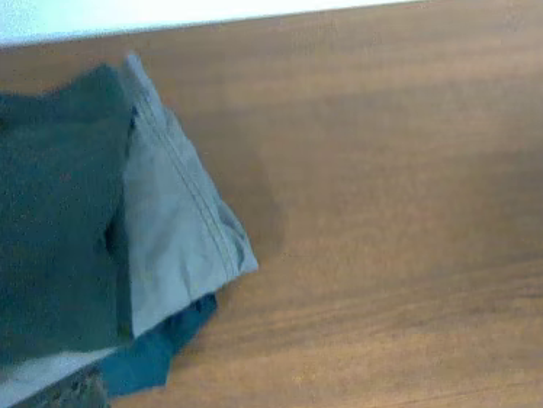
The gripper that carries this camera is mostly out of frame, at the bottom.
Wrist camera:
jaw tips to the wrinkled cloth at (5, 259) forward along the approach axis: 0.20 m.
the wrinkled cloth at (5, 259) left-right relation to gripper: Left.
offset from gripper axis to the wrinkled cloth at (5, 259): Left 0.22 m and down 0.08 m.
